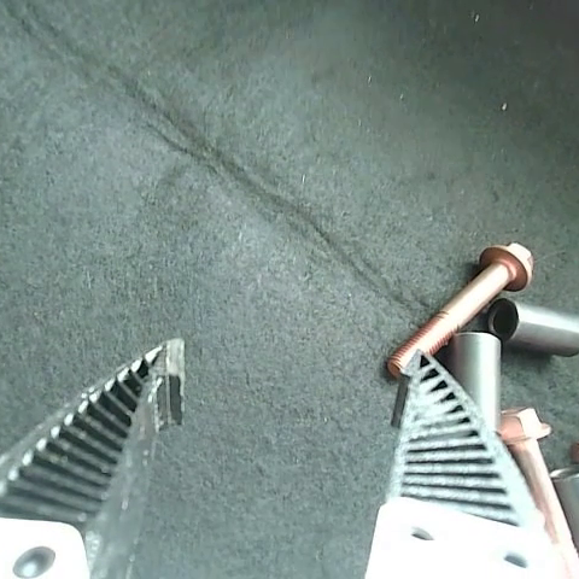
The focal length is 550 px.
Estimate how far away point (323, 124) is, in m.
0.21
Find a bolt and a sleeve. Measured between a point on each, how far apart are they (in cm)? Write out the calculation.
Bolt: pixel (460, 308), depth ≈ 19.0 cm
Sleeve: pixel (538, 326), depth ≈ 19.2 cm
Difference in the image plane ≈ 2.9 cm
Depth difference = 19.2 − 19.0 = 0.2 cm
Distance = √(difference in the image plane² + depth difference²) = √(2.9² + 0.2²) = 2.9 cm
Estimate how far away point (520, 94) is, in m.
0.25
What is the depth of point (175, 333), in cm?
16.4
